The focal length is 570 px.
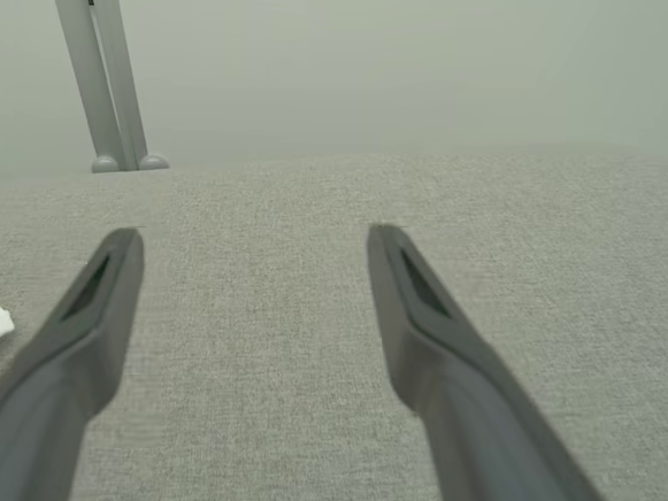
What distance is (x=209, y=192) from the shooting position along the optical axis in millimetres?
419

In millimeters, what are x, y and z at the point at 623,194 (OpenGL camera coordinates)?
(198, 40, -426)

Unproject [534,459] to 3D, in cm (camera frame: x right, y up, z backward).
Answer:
(2.3, -2.4, -7.2)

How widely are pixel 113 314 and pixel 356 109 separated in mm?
688

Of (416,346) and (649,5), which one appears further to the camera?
(649,5)

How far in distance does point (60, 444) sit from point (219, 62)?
673mm

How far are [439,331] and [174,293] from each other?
25.1 centimetres

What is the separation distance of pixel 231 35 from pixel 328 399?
0.53 meters

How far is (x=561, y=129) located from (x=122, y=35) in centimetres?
58.2

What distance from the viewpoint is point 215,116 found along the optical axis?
72.2cm

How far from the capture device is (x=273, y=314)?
1.003 ft

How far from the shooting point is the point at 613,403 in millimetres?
274

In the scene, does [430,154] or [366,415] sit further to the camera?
[430,154]

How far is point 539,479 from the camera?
7.0cm

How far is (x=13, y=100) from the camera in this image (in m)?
0.68

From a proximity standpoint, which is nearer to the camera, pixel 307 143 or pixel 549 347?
pixel 549 347

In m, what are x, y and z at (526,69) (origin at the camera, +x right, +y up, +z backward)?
(0.238, 0.227, -0.738)

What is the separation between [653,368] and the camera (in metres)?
0.29

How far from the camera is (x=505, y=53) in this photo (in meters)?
0.72

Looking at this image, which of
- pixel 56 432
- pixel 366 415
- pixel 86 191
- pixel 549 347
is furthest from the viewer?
pixel 86 191

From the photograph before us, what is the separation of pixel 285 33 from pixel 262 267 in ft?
1.41

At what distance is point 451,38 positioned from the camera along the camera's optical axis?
0.70 meters

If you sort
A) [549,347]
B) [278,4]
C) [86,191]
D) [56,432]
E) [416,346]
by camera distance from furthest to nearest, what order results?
[278,4], [86,191], [549,347], [416,346], [56,432]
